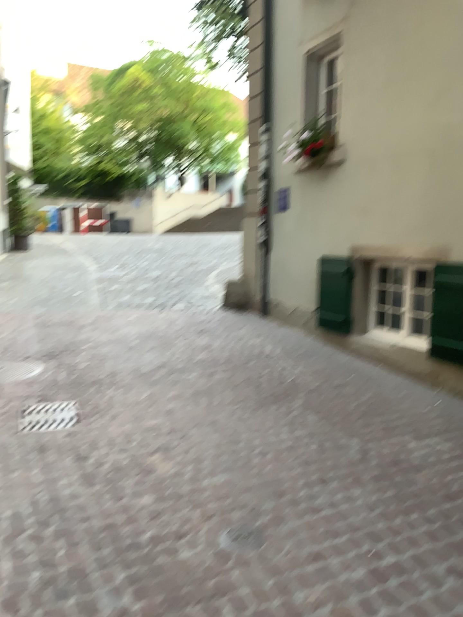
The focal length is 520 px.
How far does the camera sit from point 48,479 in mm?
2871

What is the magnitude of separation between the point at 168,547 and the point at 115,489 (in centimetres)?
59

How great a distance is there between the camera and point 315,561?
7.39 feet

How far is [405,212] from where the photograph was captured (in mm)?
4723

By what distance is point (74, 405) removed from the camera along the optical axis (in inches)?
158

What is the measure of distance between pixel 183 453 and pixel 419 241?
285 cm

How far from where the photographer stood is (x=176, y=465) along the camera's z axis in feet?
10.1

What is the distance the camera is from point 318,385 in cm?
455

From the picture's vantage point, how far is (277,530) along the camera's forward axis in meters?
2.47

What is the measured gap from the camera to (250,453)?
3260 mm

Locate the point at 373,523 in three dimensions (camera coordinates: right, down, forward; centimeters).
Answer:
(69, 106, 253)

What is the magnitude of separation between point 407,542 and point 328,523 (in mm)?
371

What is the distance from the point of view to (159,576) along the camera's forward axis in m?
2.14

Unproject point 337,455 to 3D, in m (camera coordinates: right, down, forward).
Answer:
(0.66, 0.93, 3.25)

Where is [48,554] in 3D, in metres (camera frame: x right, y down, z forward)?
(-0.80, 1.07, 2.24)

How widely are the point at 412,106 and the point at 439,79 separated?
0.32 meters

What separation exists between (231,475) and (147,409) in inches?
46.1
